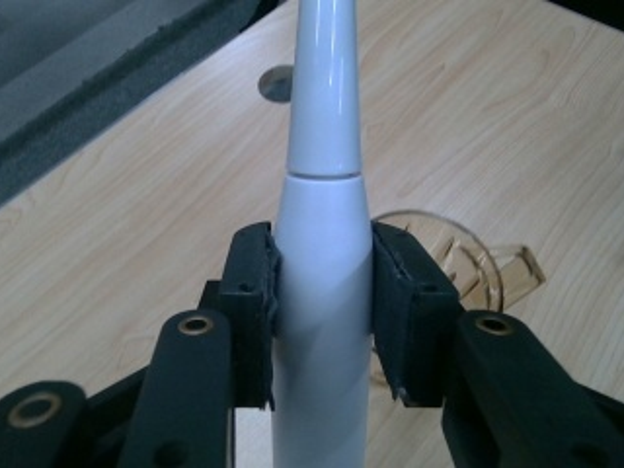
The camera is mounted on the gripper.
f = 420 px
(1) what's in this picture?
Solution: A black two-jaw gripper is holding a white object that looks like an electric toothbrush above a light wood-grain table, with a clear amber mug behind it.
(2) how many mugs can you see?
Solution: There is one mug.
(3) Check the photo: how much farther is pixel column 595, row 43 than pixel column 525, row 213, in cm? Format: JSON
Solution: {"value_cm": 7.9}
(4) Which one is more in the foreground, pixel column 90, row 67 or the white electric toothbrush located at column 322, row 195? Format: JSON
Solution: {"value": "white electric toothbrush located at column 322, row 195"}
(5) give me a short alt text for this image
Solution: Black gripper holding a slim white toothbrush-like handle over a wood-grain table.
